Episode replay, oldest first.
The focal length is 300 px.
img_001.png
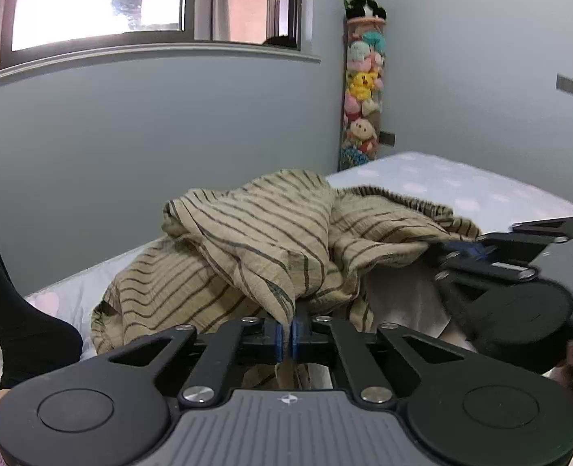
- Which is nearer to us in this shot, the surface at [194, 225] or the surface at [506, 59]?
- The surface at [194, 225]
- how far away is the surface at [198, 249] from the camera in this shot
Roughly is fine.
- 20 cm
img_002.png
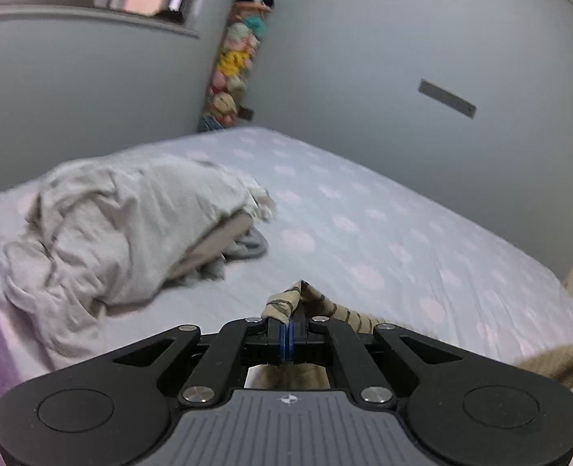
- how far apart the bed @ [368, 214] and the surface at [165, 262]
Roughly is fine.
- 61 cm
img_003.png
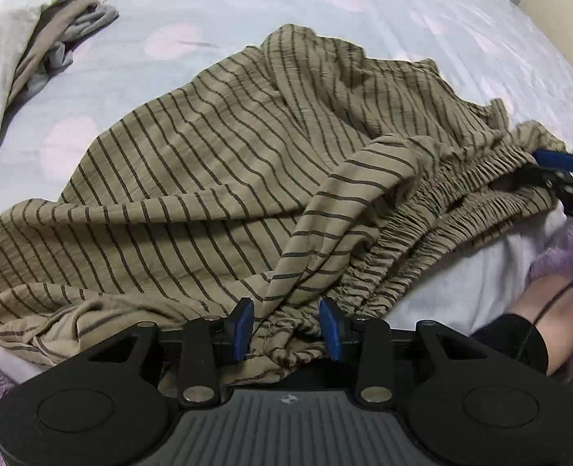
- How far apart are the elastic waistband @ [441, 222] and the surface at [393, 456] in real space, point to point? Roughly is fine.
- 20 cm
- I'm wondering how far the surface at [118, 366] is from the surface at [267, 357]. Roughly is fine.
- 9 cm
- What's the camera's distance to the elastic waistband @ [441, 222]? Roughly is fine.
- 20 cm
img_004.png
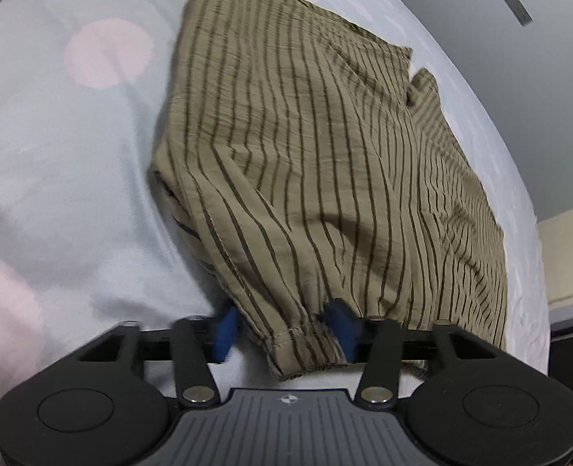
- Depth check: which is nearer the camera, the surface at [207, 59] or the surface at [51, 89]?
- The surface at [51, 89]
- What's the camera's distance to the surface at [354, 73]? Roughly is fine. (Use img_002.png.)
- 179 cm
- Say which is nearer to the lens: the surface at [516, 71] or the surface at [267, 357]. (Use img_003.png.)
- The surface at [267, 357]
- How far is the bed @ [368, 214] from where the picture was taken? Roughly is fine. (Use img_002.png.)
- 82 cm
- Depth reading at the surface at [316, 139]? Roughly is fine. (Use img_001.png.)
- 182 cm
